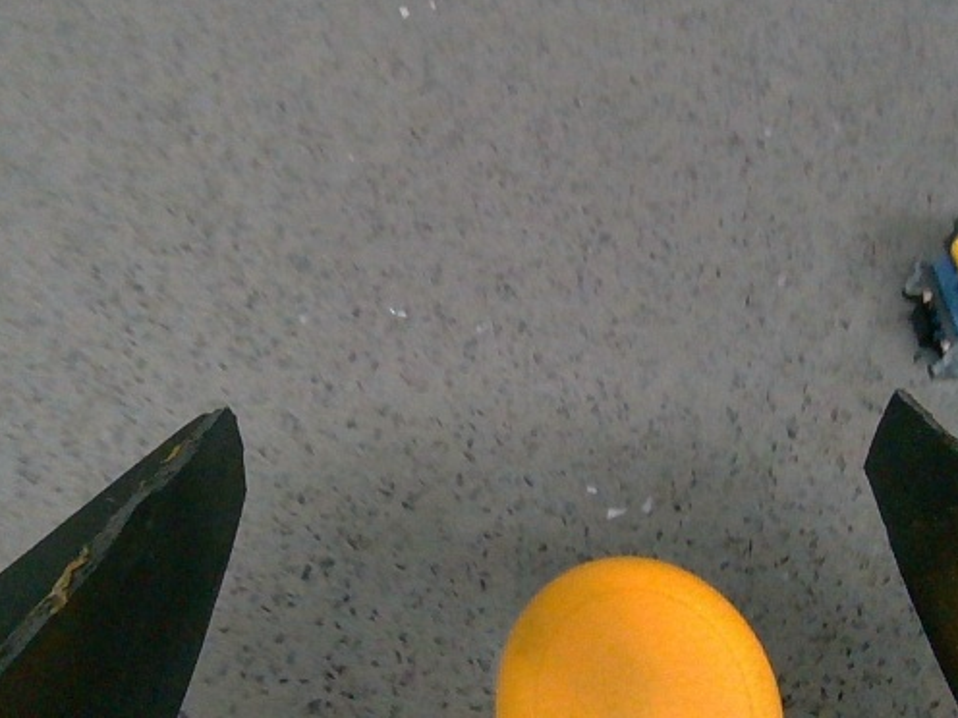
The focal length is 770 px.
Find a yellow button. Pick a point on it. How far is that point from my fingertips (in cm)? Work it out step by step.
Where the fingertips would meet: at (542, 429), depth: about 10.2 cm
Yellow button: at (638, 641), depth: about 10.3 cm
Forward = object depth - fingertip depth = 10.3 - 10.2 = 0.1 cm
Right of the fingertips: about 1.3 cm
Down from the fingertips: about 2.9 cm
Total distance = sqrt(forward^2 + right^2 + down^2) = sqrt(0.1^2 + 1.3^2 + 2.9^2) = 3.2 cm
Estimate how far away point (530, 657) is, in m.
0.10
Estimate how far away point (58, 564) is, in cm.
7.0
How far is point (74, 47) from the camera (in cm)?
28.9
